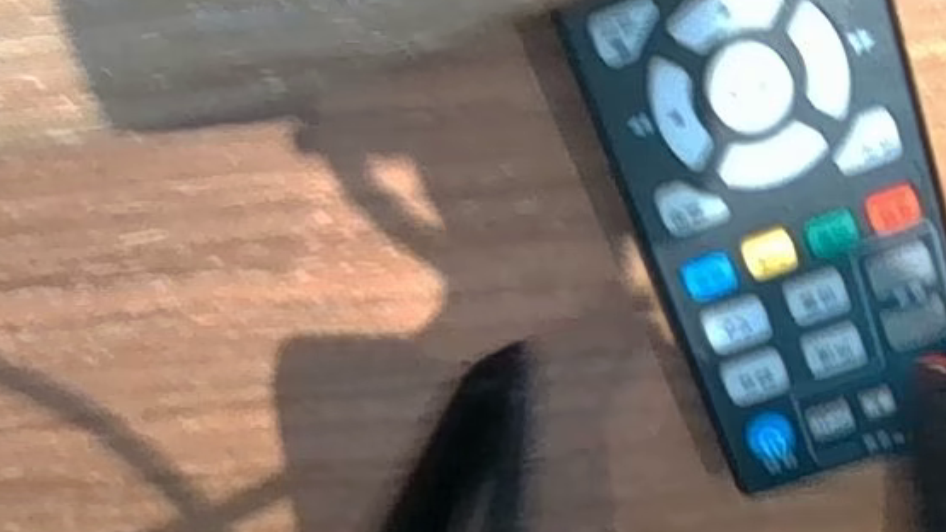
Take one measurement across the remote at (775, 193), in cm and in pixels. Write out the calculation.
Actual span ≈ 4.9 cm
Opposite edges: (639, 247), (927, 135)
Apparent span = √((927 - 639)² + (247 - 135)²) = 309 px
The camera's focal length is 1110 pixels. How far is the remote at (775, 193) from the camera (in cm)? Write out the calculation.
Depth = focal length × actual span / apparent span = 1110 × 4.9 / 309 = 17.6 cm
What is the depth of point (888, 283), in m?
0.186
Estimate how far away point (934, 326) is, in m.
0.189
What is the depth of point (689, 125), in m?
0.176
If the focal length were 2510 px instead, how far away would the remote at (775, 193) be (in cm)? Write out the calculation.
Depth = focal length × actual span / apparent span = 2510 × 4.9 / 309 = 39.8 cm
